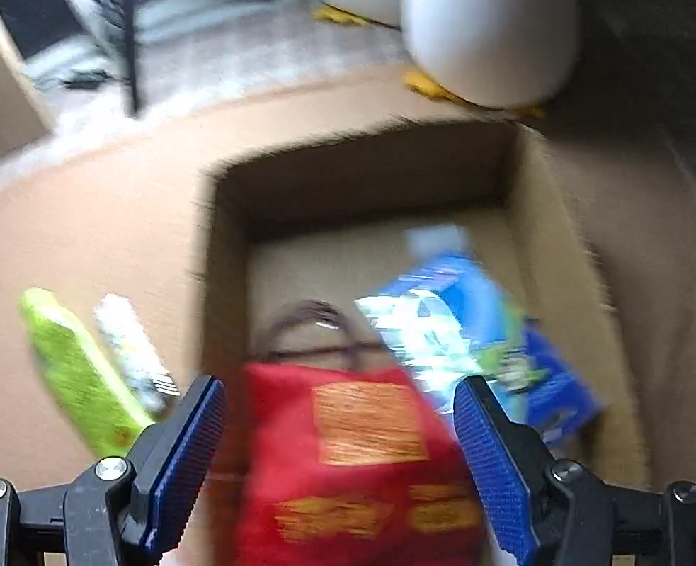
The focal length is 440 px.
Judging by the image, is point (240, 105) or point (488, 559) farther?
point (240, 105)

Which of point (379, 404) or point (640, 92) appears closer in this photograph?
point (379, 404)

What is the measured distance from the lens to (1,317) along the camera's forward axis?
0.287 metres

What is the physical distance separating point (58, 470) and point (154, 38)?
17.34 inches

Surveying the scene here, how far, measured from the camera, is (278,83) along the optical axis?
1.096 feet

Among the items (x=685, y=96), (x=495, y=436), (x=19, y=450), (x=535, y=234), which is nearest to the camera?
(x=495, y=436)

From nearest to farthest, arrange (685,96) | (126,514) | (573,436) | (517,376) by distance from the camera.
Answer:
(126,514) → (517,376) → (573,436) → (685,96)

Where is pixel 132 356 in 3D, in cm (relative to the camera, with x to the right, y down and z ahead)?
(-13.3, 4.6, 24.5)

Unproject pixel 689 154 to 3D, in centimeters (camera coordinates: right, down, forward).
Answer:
(27.0, -9.8, 25.5)

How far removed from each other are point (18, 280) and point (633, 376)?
45.7 cm

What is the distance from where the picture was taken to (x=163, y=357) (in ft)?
0.828

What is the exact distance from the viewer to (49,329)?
9.81 inches

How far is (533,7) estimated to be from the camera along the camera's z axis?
197 mm

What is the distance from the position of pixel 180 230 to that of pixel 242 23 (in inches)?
9.97

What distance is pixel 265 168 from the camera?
228 millimetres

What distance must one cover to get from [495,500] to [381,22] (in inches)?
15.21

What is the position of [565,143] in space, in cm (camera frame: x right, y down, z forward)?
(15.4, -9.7, 27.0)

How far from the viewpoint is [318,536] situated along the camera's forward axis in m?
0.153

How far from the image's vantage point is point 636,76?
0.290m

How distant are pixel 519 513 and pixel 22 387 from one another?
0.340 meters

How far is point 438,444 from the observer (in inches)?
6.68

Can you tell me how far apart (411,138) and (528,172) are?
0.065m
